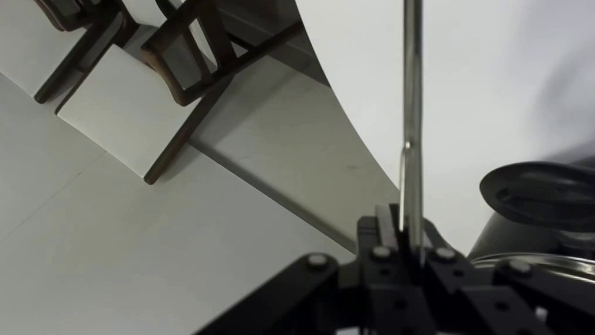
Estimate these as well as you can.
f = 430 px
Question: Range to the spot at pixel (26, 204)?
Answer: approximately 1.38 metres

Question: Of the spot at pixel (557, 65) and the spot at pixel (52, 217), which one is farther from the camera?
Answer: the spot at pixel (52, 217)

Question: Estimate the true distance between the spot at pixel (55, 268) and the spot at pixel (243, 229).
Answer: approximately 0.55 metres

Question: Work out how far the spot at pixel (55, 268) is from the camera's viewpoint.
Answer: approximately 1.26 metres

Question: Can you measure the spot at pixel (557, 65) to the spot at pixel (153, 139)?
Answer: approximately 1.28 metres

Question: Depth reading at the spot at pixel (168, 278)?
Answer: approximately 1.22 metres

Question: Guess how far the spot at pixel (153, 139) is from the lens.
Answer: approximately 1.39 metres

